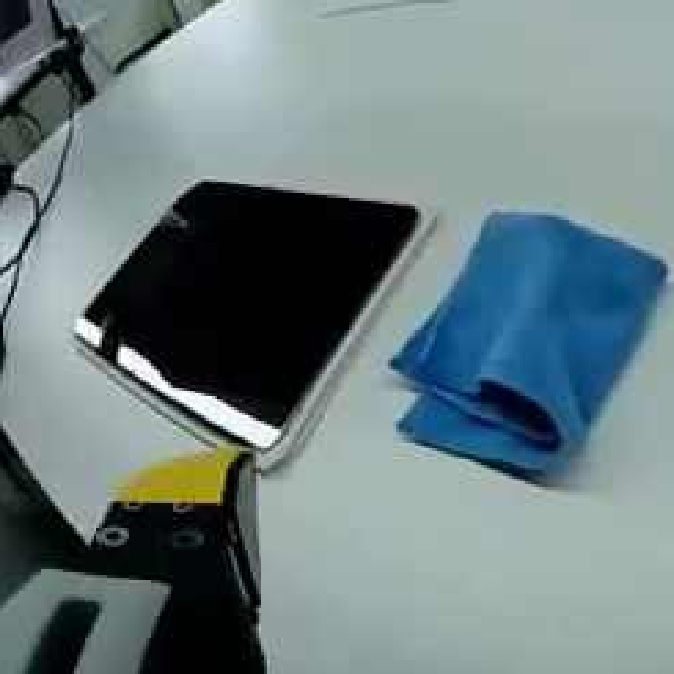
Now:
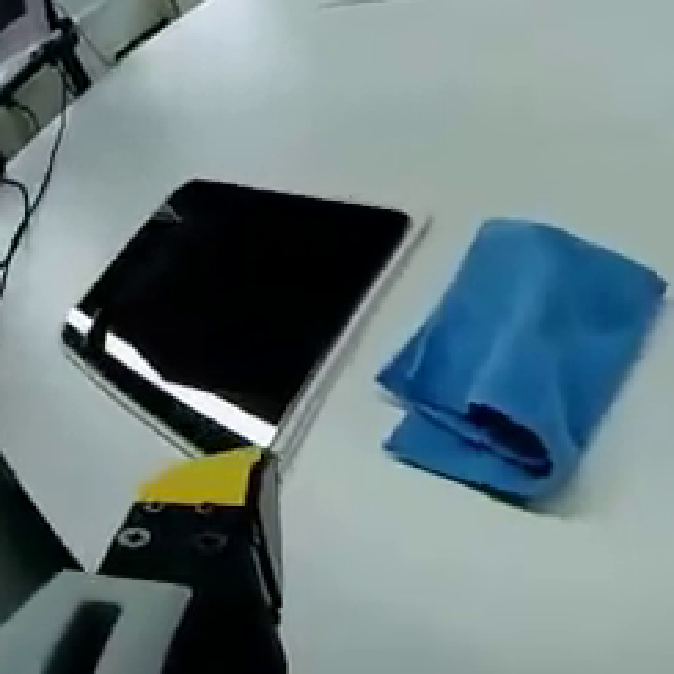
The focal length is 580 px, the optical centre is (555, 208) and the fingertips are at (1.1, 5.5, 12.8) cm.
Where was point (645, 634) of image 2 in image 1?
[654, 603]
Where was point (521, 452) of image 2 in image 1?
[530, 428]
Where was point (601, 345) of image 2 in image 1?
[605, 327]
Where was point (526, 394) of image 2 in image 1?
[535, 374]
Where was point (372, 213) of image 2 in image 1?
[382, 208]
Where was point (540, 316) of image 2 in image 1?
[546, 302]
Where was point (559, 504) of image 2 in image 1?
[568, 478]
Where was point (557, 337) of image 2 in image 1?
[562, 320]
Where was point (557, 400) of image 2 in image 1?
[564, 378]
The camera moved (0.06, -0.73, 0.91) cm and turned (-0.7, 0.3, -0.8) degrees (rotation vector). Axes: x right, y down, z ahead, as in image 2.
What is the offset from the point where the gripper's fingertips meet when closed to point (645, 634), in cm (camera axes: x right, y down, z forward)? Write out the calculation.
Match in image 1: (654, 603)
Lens distortion: too large to triangulate
Depth ≈ 13.6 cm
Right of the camera ≈ 2.6 cm
Down from the camera ≈ 12.6 cm
From the fingertips = (right, down, depth) - fingertips = (2.6, 12.6, 13.6) - (1.1, 5.5, 12.8) = (1.5, 7.1, 0.8) cm
Between the fingers? no
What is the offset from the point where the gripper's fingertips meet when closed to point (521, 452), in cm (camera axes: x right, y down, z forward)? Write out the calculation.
Match in image 1: (530, 428)
Lens distortion: too large to triangulate
Depth ≈ 18.0 cm
Right of the camera ≈ -1.1 cm
Down from the camera ≈ 8.1 cm
From the fingertips = (right, down, depth) - fingertips = (-1.1, 8.1, 18.0) - (1.1, 5.5, 12.8) = (-2.2, 2.6, 5.2) cm
Between the fingers? no
